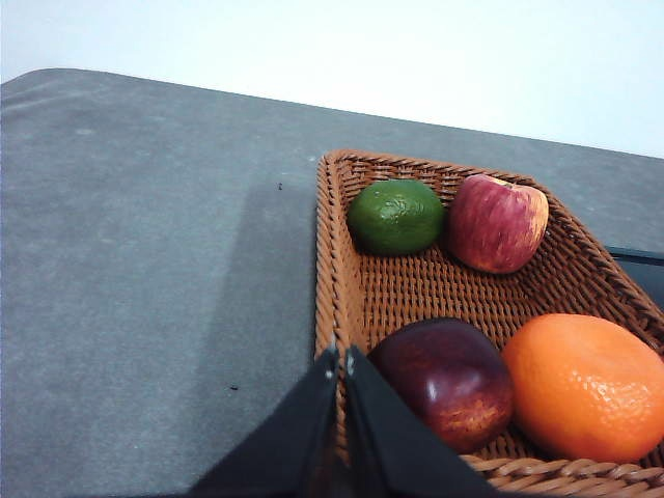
what is distance between the spot at 649,168 and the spot at 18,396
A: 51.0 cm B: 82.6 cm
=> B
From the camera, how far is the spot at 182,149?
A: 228.8 cm B: 50.3 cm C: 107.2 cm
=> B
I need to know which of the spot at 156,311 and the spot at 649,168 is farther from the camera.
A: the spot at 156,311 B: the spot at 649,168
=> B
